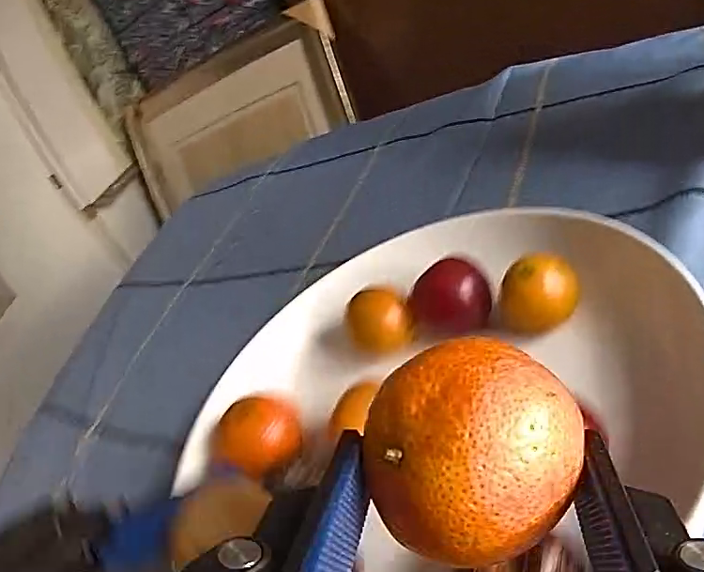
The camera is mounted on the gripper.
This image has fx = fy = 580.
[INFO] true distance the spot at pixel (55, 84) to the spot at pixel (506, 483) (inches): 61.6
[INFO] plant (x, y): no plant in view
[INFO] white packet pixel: white packet not found
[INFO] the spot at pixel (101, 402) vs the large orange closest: large orange
